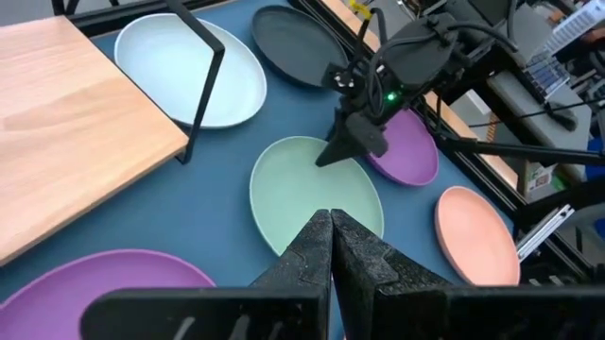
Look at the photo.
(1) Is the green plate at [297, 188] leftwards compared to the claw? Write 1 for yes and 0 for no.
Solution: 1
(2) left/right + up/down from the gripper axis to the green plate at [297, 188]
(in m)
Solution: Left by 0.022 m, then down by 0.106 m
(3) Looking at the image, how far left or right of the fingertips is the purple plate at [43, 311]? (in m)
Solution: Left by 0.214 m
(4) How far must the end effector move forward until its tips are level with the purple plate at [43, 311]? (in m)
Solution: About 0.087 m
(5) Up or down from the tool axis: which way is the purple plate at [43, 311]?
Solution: Down
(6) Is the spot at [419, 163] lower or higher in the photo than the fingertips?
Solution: Higher
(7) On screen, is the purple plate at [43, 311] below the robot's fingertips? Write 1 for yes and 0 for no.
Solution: 1
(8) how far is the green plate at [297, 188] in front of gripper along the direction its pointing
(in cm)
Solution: About 28.7 cm
